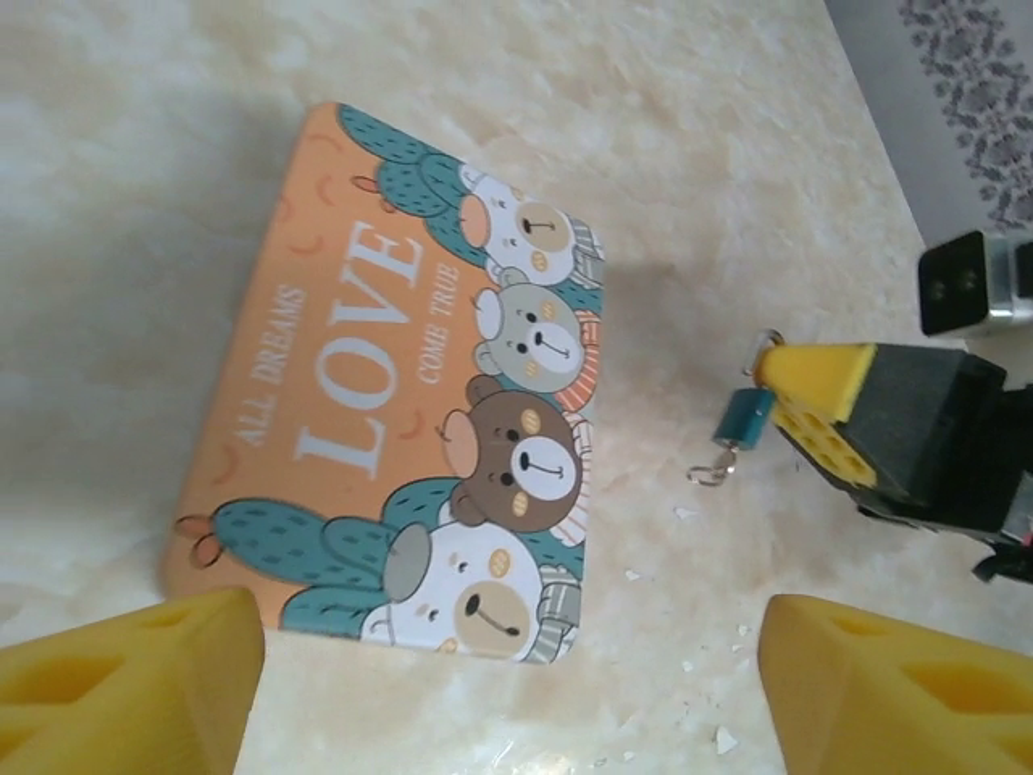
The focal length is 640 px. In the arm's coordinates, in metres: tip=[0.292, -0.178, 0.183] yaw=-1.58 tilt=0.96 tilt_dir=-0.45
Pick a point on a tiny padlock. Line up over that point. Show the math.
Tiny padlock: pixel (744, 418)
Going straight down, the gripper lands at: (321, 633)
Offset right in the image ≈ 0.159 m
Offset up in the image ≈ 0.084 m
Image right, in the arm's axes = (cos(yaw), sin(yaw)) = (cos(-1.58), sin(-1.58)) = (-0.009, -1.000)
Image up, in the arm's axes = (-sin(yaw), cos(yaw)) = (1.000, -0.009)
Move = offset right * image right + offset up * image up = 0.159 * (-0.009, -1.000) + 0.084 * (1.000, -0.009) = (0.083, -0.160) m
Target = tip + move = (0.292, -0.178) + (0.083, -0.160) = (0.375, -0.338) m
Distance to move = sqrt(0.083^2 + (-0.160)^2) = 0.180 m
Lined up already (within 0.02 m)? 0.180 >= 0.02, so no
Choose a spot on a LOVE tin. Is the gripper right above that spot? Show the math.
LOVE tin: pixel (389, 373)
Going straight down, the gripper lands at: (321, 633)
Offset right in the image ≈ 0.013 m
Offset up in the image ≈ 0.078 m
Image right, in the arm's axes = (cos(yaw), sin(yaw)) = (cos(-1.58), sin(-1.58)) = (-0.009, -1.000)
Image up, in the arm's axes = (-sin(yaw), cos(yaw)) = (1.000, -0.009)
Move = offset right * image right + offset up * image up = 0.013 * (-0.009, -1.000) + 0.078 * (1.000, -0.009) = (0.078, -0.014) m
Target = tip + move = (0.292, -0.178) + (0.078, -0.014) = (0.370, -0.192) m
Distance to move = sqrt(0.078^2 + (-0.014)^2) = 0.079 m
Lined up (within 0.02 m)? 0.079 >= 0.02, so no
